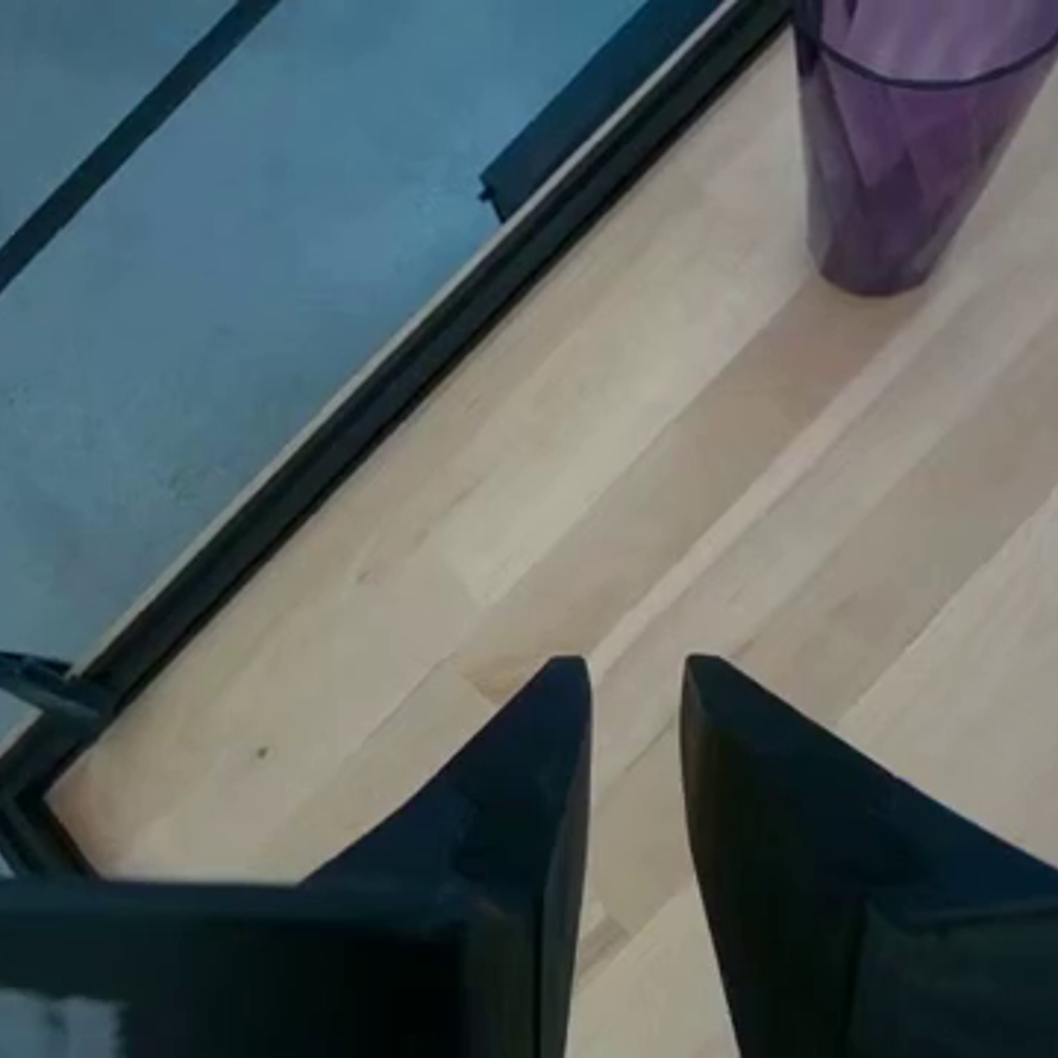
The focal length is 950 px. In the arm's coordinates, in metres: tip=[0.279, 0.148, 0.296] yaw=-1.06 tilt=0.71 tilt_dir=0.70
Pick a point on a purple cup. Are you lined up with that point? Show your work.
Purple cup: pixel (906, 174)
Spot straight below the gripper: (682, 831)
Offset right in the picture ≈ 0.092 m
Offset up in the picture ≈ 0.218 m
Picture right, in the arm's axes = (cos(yaw), sin(yaw)) = (cos(-1.06), sin(-1.06)) = (0.489, -0.872)
Picture up, in the arm's axes = (-sin(yaw), cos(yaw)) = (0.872, 0.489)
Move = offset right · picture right + offset up · picture up = 0.092 · (0.489, -0.872) + 0.218 · (0.872, 0.489) = (0.235, 0.026) m
New position = tip + move = (0.279, 0.148) + (0.235, 0.026) = (0.514, 0.174) m
Distance to move = √(0.235² + 0.026²) = 0.236 m
Lined up (within 0.02 m)? 0.236 ≥ 0.02, so no
